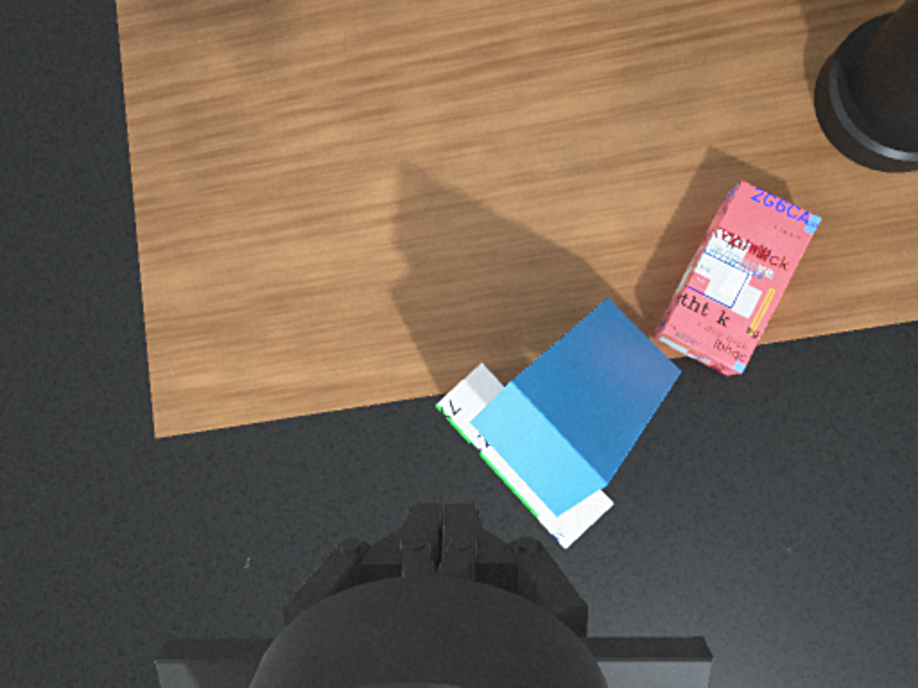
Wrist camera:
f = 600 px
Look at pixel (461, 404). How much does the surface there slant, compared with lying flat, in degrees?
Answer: 0
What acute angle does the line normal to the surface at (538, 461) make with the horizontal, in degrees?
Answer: 48
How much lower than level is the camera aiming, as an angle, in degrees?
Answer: 82
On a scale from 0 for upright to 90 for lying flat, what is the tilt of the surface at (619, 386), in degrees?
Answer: 42
